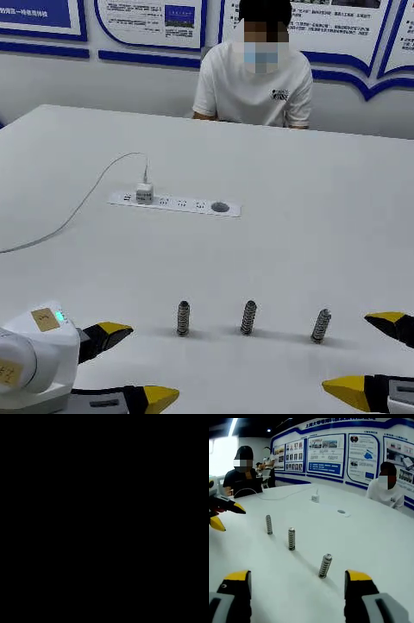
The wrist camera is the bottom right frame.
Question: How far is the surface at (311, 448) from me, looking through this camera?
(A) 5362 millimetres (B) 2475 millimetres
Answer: (B)

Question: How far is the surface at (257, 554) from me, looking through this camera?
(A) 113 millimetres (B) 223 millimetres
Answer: (B)

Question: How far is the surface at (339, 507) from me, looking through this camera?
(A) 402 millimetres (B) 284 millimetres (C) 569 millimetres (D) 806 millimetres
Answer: (C)

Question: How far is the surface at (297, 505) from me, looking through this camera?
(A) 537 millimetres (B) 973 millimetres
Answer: (A)

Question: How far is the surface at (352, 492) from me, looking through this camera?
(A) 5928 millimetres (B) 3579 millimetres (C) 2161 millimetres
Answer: (C)

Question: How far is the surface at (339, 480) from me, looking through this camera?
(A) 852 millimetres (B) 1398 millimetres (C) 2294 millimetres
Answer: (C)

